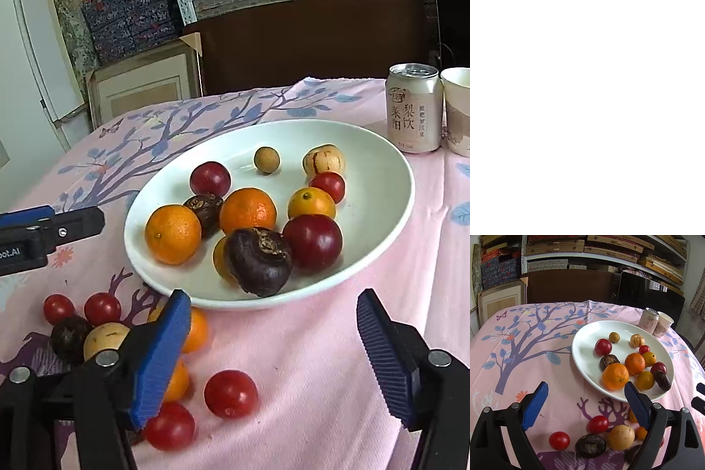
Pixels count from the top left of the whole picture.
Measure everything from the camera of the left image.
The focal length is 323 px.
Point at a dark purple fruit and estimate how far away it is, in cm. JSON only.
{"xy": [258, 261], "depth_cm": 17.8}
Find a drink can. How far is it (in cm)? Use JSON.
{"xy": [413, 107], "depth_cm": 29.0}
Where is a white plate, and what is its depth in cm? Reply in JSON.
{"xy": [383, 192], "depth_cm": 26.0}
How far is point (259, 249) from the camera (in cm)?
18.3
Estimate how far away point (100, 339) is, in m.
0.178
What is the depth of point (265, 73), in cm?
109.1
